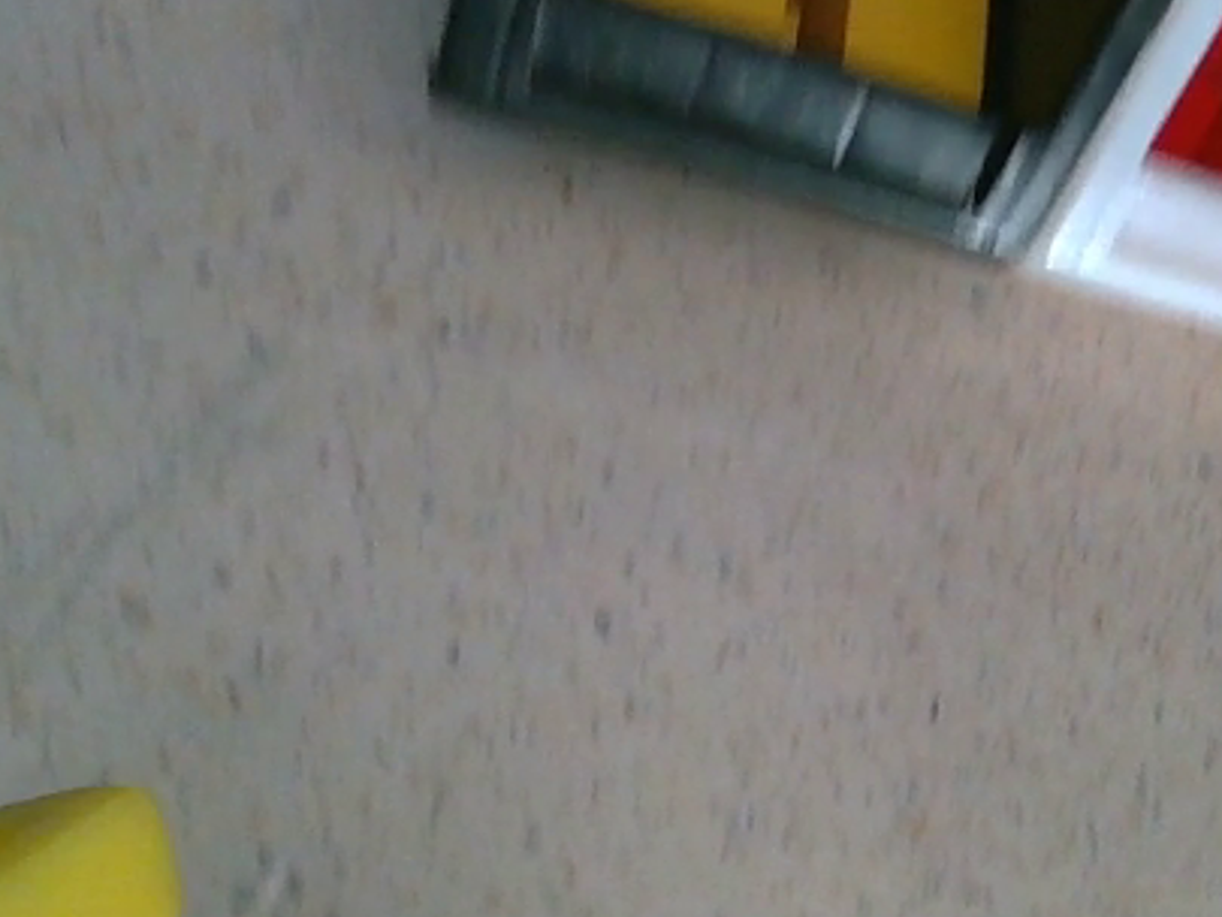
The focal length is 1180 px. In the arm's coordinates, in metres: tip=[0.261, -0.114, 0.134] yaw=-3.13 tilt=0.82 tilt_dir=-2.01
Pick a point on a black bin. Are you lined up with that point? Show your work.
Black bin: pixel (737, 88)
Where the gripper would land, going straight down: (454, 782)
Gap right in the image ≈ 0.035 m
Gap up in the image ≈ 0.120 m
Image right, in the arm's axes = (cos(yaw), sin(yaw)) = (cos(-3.13), sin(-3.13)) = (-1.000, -0.012)
Image up, in the arm's axes = (-sin(yaw), cos(yaw)) = (0.012, -1.000)
Move = gap right × image right + gap up × image up = 0.035 × (-1.000, -0.012) + 0.120 × (0.012, -1.000) = (-0.034, -0.120) m
New position = tip + move = (0.261, -0.114) + (-0.034, -0.120) = (0.227, -0.234) m
Length of the move = √((-0.034)² + (-0.120)²) = 0.125 m
Lined up (within 0.02 m)? 0.125 ≥ 0.02, so no
